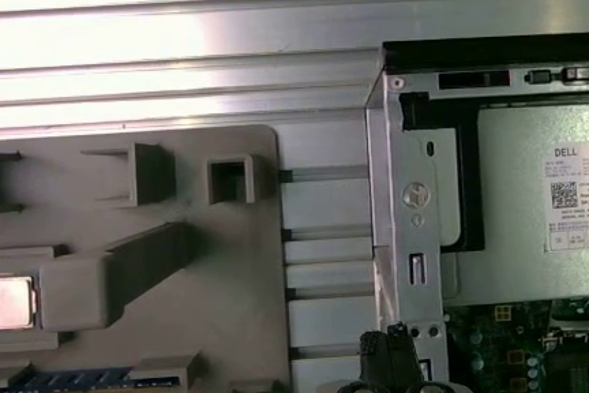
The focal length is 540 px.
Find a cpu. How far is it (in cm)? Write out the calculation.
Pixel: (8, 303)
Endpoints: (8, 274), (8, 329)
Span in the image = 329 - 274 = 55 px
Real span ≈ 3.5 cm
Depth = focal length · real span / span in the image = 540 · 3.5 / 55 = 34.4 cm
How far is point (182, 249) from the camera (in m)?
0.351
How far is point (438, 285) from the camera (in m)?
0.196
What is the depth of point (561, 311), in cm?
34.7
